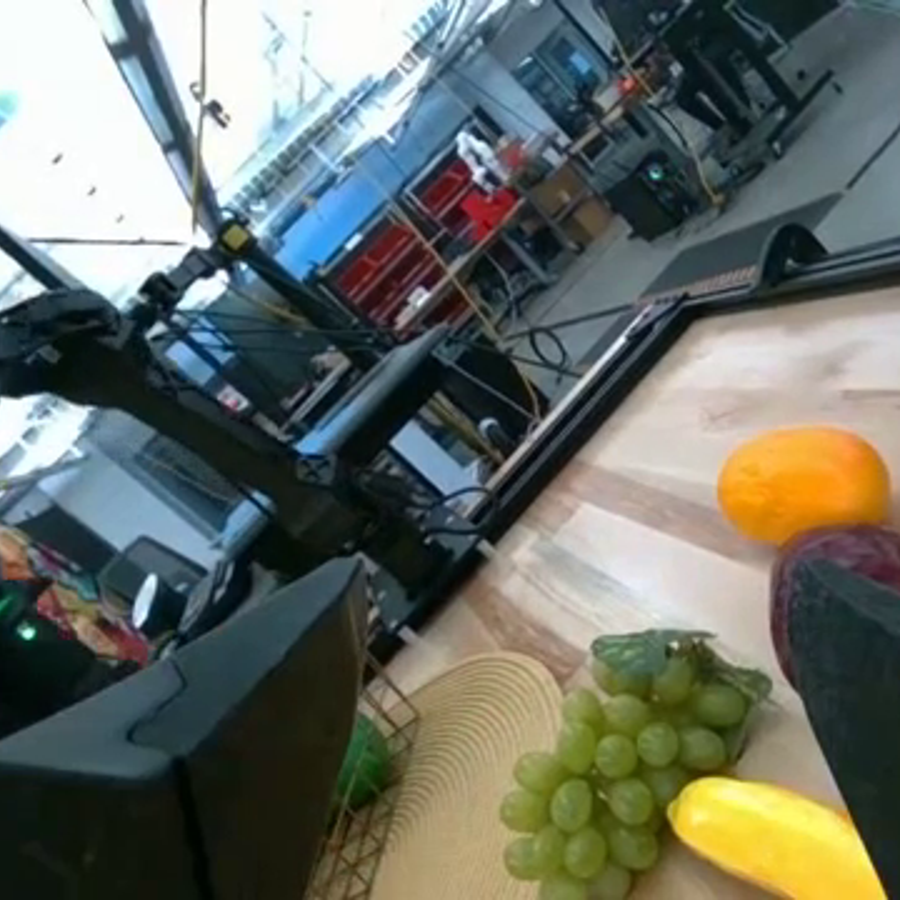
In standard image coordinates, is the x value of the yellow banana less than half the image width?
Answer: no
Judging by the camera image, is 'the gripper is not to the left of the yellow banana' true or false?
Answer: false
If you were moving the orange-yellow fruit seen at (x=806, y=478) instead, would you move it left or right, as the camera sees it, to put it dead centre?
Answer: left
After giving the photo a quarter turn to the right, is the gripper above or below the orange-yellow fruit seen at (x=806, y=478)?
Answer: above
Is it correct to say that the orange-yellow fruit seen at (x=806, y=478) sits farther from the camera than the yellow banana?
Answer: yes
